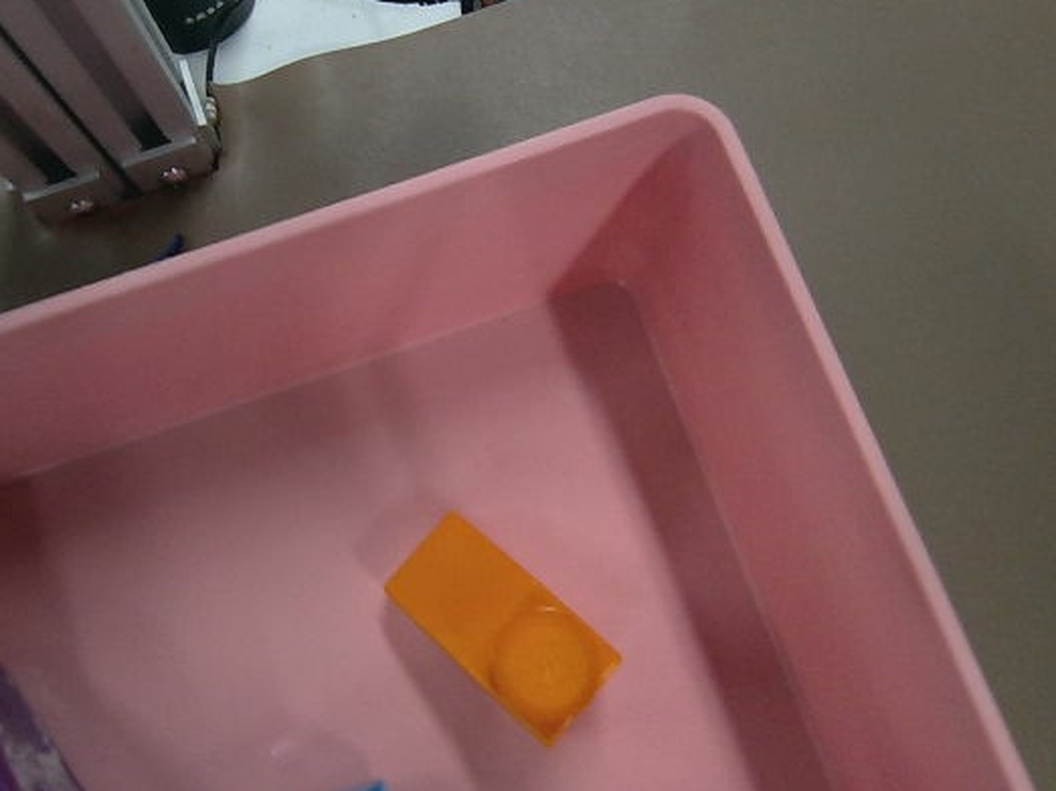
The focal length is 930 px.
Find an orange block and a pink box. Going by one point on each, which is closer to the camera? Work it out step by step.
Orange block: at (533, 652), depth ~ 23.3 cm
Pink box: at (154, 480), depth ~ 30.7 cm
Comparison: 23.3 < 30.7
Closer to the camera: orange block
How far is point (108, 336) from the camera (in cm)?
23.6
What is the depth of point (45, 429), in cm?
28.0
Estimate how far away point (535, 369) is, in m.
0.312
